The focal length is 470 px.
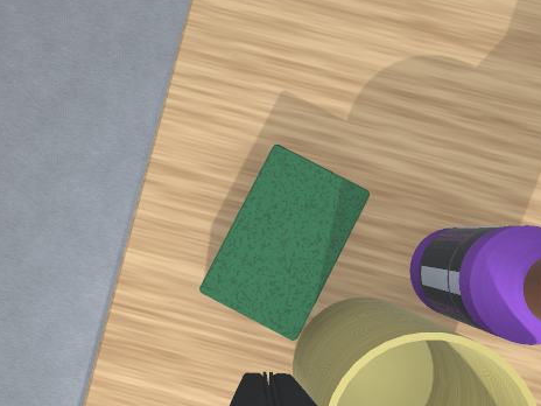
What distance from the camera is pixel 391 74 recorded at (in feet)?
0.993

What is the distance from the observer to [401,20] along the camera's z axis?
12.02 inches

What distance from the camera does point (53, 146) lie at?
3.311 ft

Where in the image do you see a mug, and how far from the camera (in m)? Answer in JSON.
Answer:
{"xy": [421, 399], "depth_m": 0.286}

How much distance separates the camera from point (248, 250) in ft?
0.857

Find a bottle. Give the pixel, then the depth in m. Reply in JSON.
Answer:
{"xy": [512, 282], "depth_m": 0.205}

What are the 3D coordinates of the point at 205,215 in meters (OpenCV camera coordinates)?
(-0.040, 0.008, 0.289)

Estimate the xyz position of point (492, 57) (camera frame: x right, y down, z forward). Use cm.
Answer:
(13.8, -9.0, 30.7)

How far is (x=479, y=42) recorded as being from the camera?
0.308m

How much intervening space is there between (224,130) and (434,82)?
13.4 centimetres

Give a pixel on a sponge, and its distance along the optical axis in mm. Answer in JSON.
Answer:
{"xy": [285, 242], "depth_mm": 263}

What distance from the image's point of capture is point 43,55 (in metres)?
1.021

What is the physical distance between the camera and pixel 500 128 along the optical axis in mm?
305

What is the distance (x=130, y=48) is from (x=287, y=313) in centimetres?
93.1

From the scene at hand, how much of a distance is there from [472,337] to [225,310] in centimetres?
15.1

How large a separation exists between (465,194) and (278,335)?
0.144m

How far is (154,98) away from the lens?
1031mm
